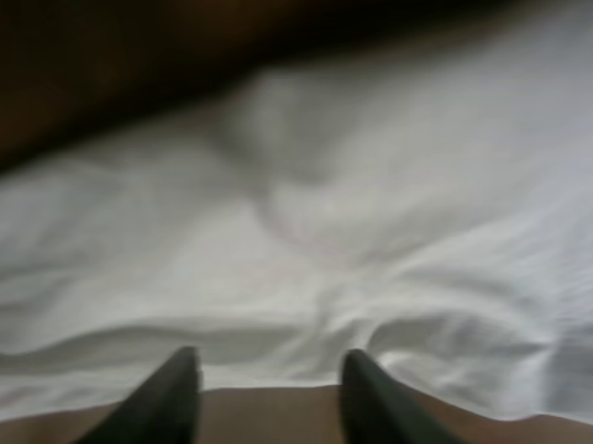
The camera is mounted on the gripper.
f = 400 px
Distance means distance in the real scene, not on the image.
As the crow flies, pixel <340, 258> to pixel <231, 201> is 50 mm.
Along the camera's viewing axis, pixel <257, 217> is 158 mm out.
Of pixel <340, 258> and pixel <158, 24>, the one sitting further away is pixel <340, 258>.
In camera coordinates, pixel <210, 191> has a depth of 153 mm.
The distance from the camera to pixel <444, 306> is 170 mm.
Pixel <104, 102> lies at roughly 132 mm from the camera.
